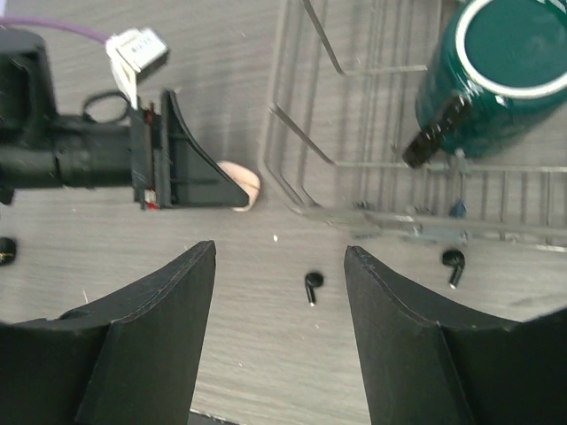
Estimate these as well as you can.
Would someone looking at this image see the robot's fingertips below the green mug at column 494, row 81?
yes
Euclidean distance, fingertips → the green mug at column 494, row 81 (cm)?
15.6 cm
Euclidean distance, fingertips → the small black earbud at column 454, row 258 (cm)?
20.4 cm
